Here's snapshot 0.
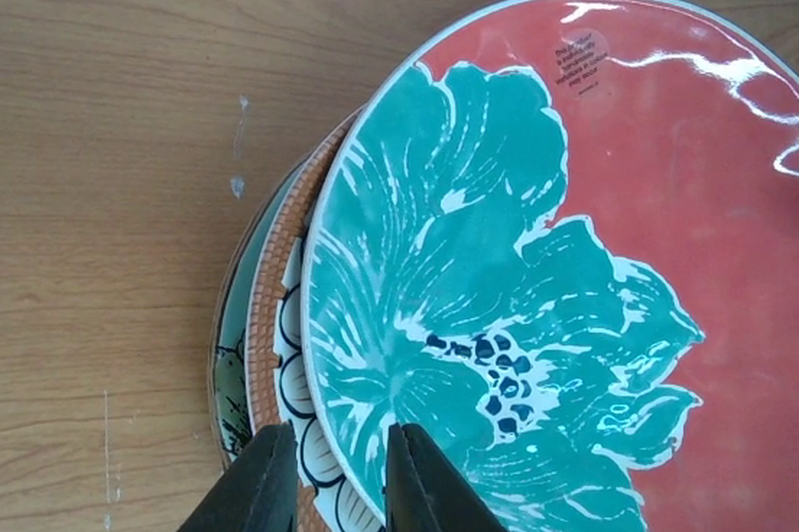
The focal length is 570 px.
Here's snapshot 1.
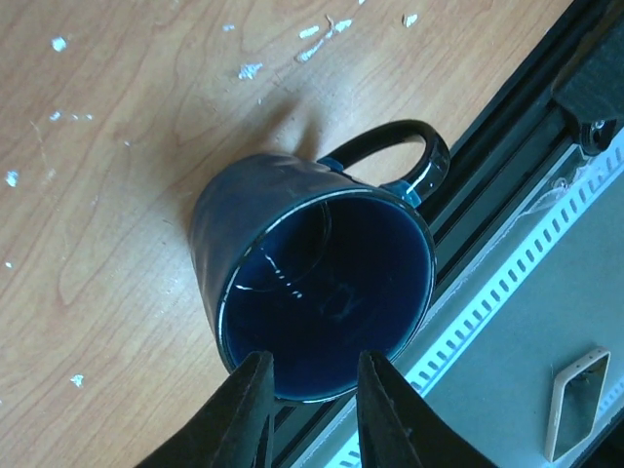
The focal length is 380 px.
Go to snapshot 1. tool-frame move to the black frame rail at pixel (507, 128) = Right: 131 millimeters, then up: 30 millimeters, then forward: 193 millimeters
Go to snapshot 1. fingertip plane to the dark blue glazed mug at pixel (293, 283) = 113 millimeters
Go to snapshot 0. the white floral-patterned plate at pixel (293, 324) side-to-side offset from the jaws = Left: 14 millimeters
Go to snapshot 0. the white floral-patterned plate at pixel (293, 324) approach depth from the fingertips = 78 millimeters
